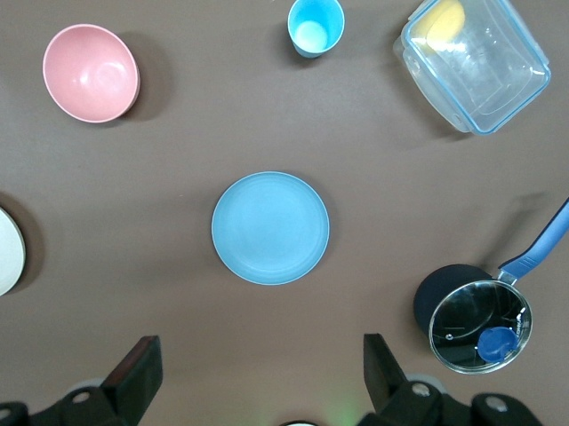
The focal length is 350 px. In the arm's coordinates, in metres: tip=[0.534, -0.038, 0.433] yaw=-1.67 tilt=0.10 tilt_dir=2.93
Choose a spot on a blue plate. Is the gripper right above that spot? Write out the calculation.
Blue plate: pixel (269, 224)
Where the gripper would land: (280, 194)
Error right in the image ~ -0.021 m
Error up in the image ~ -0.053 m
Image right, in the arm's axes = (cos(yaw), sin(yaw)) = (cos(-1.67), sin(-1.67)) = (-0.099, -0.995)
Image up, in the arm's axes = (-sin(yaw), cos(yaw)) = (0.995, -0.099)
Move = error right * image right + error up * image up = -0.021 * (-0.099, -0.995) + (-0.053) * (0.995, -0.099) = (-0.051, 0.026) m
Target = tip + move = (0.534, -0.038) + (-0.051, 0.026) = (0.483, -0.012) m
Length of the move = sqrt((-0.051)**2 + 0.026**2) = 0.057 m
Lined up (within 0.02 m)? 0.057 >= 0.02, so no
